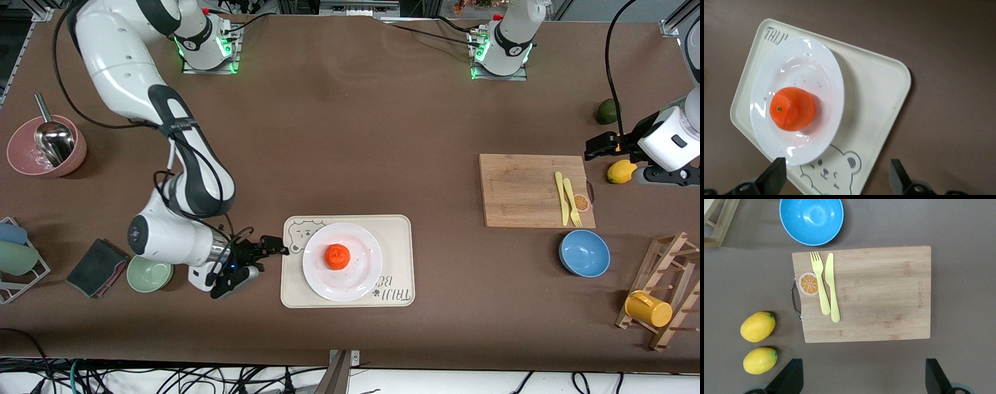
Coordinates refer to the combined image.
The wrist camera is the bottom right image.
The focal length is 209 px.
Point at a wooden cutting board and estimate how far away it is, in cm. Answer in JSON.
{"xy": [865, 292], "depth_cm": 51.4}
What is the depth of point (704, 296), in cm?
53.6
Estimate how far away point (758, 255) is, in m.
0.509
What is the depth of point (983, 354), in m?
0.562
